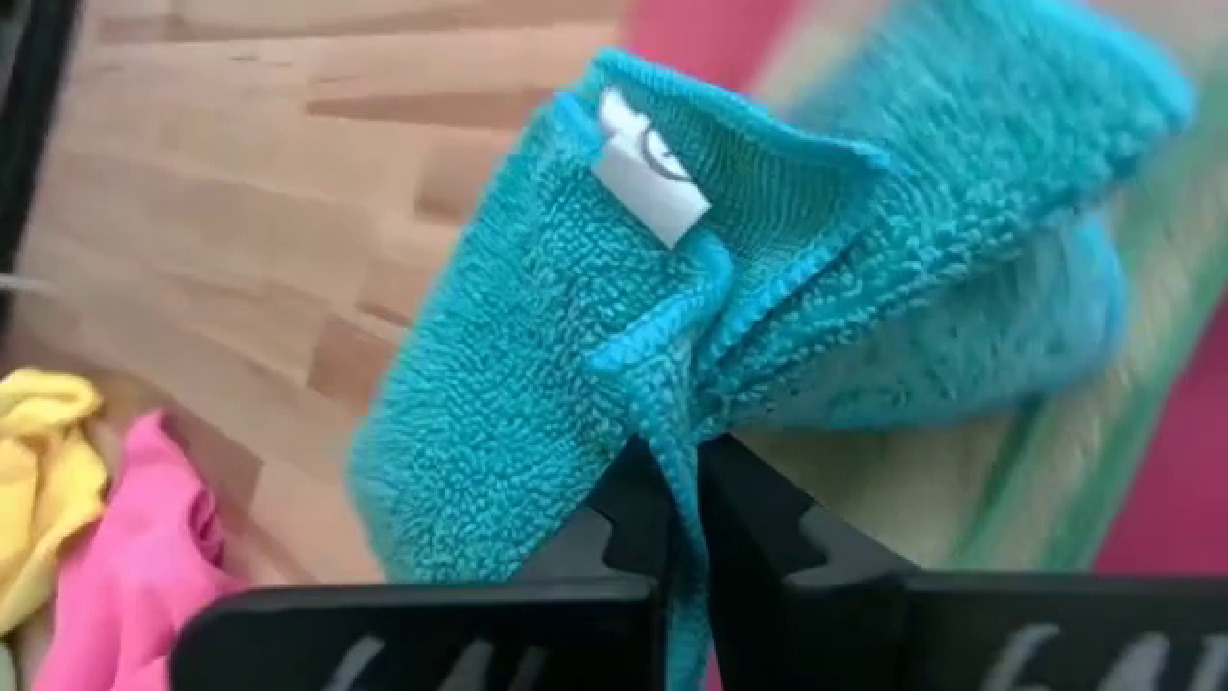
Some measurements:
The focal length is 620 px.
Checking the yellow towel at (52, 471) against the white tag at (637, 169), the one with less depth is the white tag.
